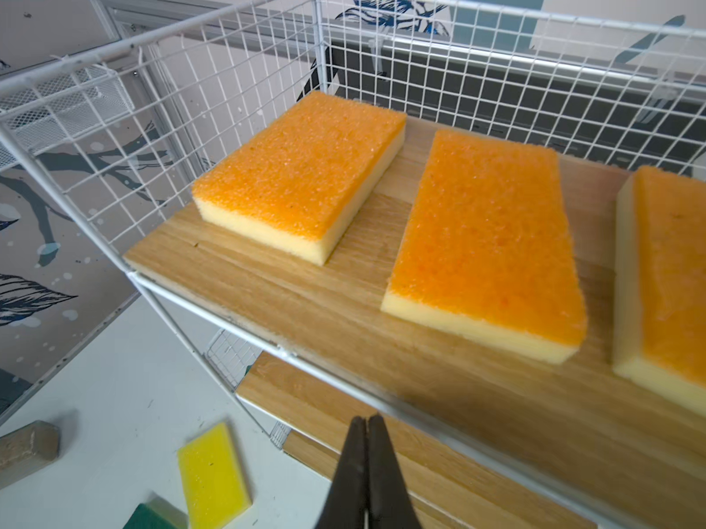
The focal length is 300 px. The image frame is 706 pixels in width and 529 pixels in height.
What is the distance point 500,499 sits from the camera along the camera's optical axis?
214mm

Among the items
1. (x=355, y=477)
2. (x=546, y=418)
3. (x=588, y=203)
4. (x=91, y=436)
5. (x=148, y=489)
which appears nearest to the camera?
(x=355, y=477)

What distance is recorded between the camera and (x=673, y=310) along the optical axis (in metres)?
0.098

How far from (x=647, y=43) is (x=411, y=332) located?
0.385 metres

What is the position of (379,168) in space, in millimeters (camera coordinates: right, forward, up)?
(16, 173, 53)

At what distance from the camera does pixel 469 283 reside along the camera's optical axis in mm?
108

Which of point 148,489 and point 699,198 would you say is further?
point 148,489

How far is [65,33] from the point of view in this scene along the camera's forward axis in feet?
1.537

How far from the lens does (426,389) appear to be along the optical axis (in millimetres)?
105

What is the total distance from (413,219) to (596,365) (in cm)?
8.8

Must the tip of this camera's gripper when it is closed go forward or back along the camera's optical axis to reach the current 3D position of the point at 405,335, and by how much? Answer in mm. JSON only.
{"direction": "forward", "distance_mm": 23}

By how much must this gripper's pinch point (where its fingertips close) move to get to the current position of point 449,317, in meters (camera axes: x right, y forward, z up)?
(0.032, 0.012, 0.031)

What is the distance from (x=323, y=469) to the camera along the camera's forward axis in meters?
0.433

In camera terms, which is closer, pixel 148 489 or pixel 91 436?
pixel 148 489

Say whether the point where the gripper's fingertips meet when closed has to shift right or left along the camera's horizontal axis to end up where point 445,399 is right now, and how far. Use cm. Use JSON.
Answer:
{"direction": "right", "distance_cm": 2.8}

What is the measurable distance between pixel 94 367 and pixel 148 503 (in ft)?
0.833

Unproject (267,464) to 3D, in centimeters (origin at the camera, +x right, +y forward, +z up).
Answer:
(-12.5, 45.1, -27.7)

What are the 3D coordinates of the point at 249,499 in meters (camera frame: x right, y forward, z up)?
(-0.139, 0.418, -0.300)

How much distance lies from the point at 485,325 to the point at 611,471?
54 mm

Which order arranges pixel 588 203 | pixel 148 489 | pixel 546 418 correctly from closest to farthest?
pixel 546 418
pixel 588 203
pixel 148 489

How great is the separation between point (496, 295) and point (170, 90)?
28.13 inches

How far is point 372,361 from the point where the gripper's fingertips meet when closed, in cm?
2.3

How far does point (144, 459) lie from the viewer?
1.520 ft

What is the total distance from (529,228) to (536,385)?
60 mm

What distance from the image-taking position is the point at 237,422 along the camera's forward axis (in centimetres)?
48.8

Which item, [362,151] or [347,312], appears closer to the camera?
[347,312]

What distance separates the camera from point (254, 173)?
0.494 feet
